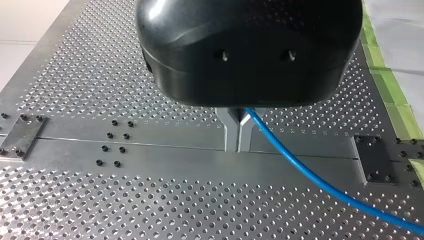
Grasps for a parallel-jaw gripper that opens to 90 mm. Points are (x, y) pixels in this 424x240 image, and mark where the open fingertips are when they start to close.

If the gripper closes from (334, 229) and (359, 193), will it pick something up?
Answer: Yes

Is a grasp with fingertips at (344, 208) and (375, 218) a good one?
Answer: No

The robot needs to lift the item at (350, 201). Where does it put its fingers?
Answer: [[357, 200], [362, 228]]

